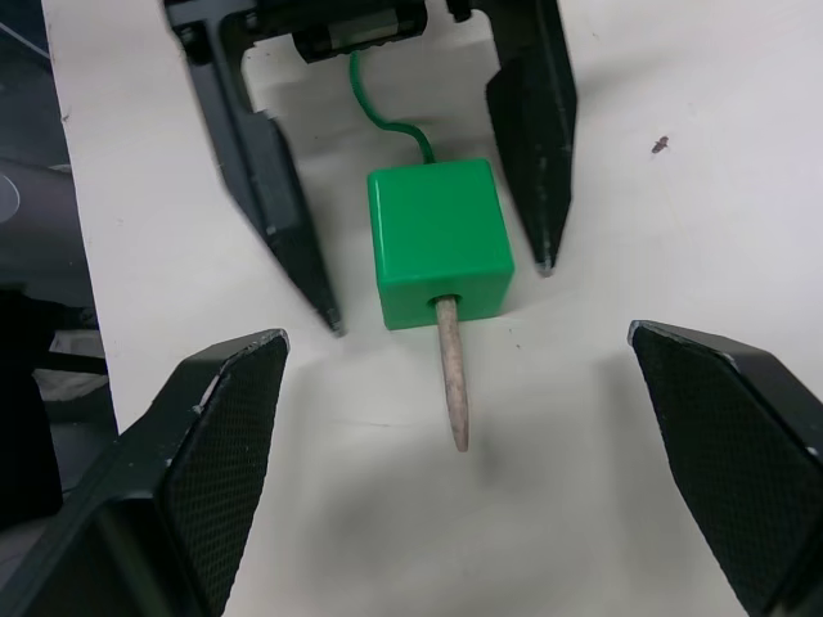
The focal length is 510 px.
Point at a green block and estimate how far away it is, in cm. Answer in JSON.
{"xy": [439, 228], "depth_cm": 10.6}
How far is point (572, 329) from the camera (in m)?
0.125
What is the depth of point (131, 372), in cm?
12.5
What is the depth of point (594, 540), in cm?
10.7
